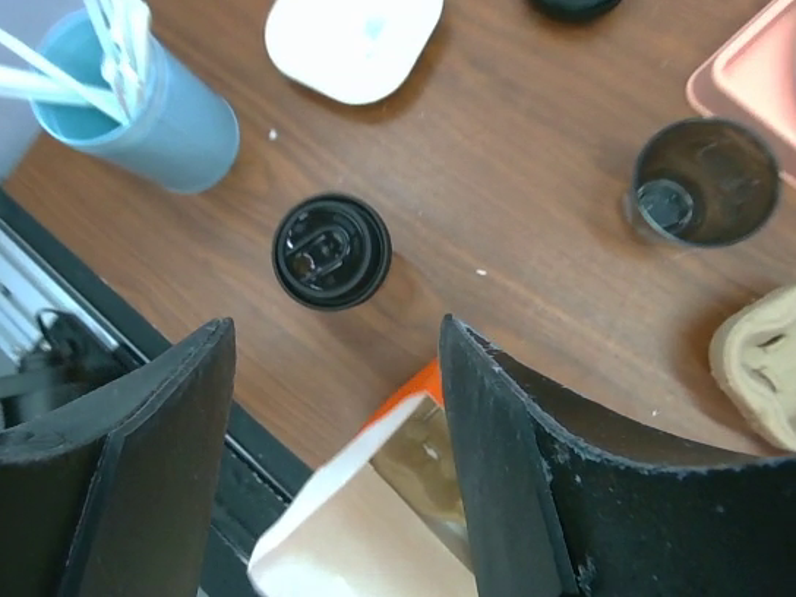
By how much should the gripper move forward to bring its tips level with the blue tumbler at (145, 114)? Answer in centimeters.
26.2cm.
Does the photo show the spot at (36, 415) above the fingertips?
No.
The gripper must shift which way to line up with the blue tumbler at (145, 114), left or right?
Left.
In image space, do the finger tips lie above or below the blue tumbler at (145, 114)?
Below.
